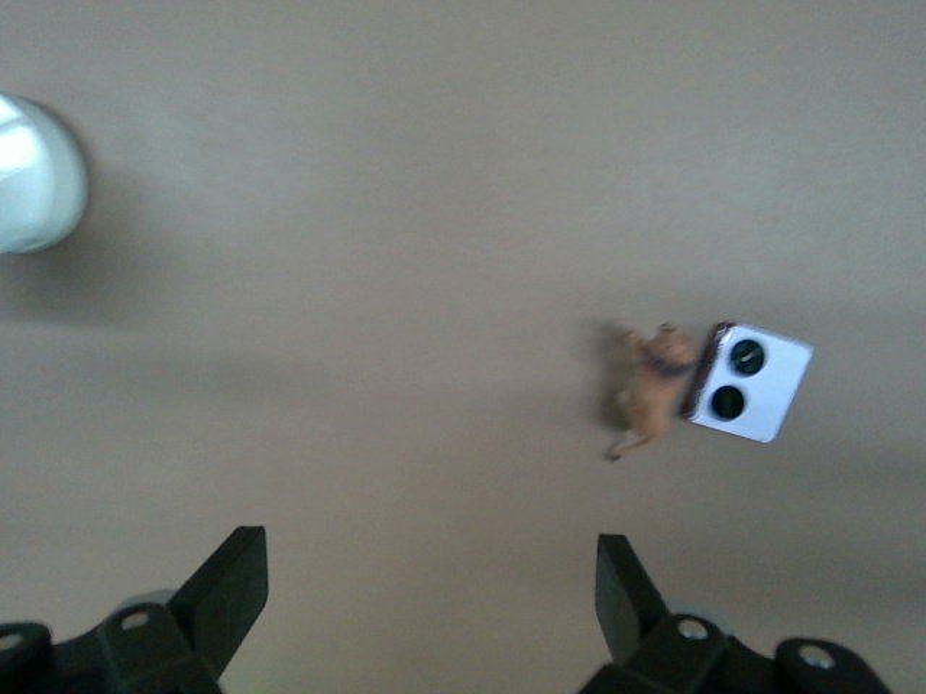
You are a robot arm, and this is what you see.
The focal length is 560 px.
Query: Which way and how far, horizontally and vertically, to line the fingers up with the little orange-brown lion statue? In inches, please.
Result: 5.8 inches right, 1.4 inches up
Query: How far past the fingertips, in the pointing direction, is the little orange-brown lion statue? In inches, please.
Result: 9.4 inches
